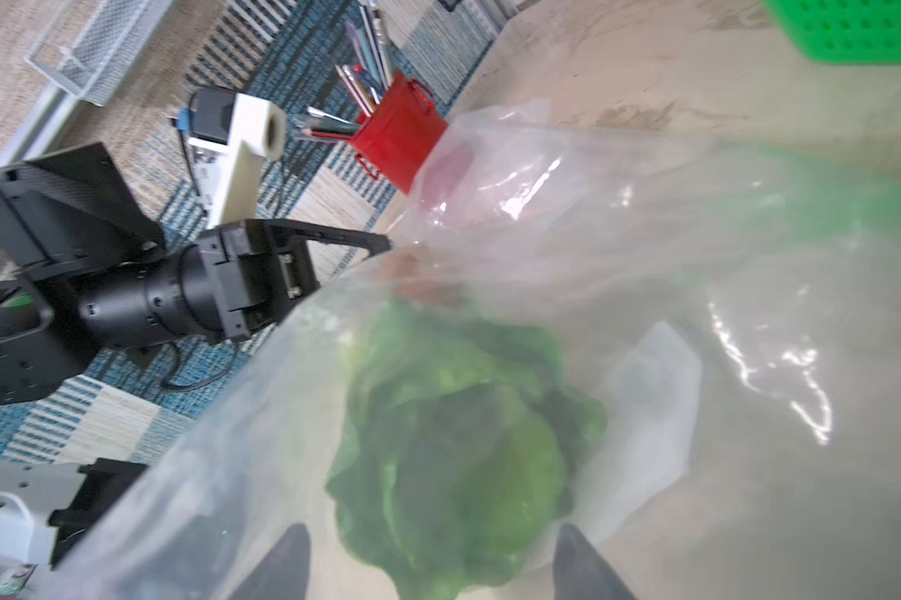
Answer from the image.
Prompt: Tapping the green basket at pixel x=855, y=18 on its right edge sends it which way, toward the centre or away from the centre of the image? Answer in JSON.
Response: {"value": "toward the centre"}

Prompt: Would turning the camera to the right make the green basket at pixel x=855, y=18 drift toward the edge of the frame? Answer in JSON.
Response: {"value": "no"}

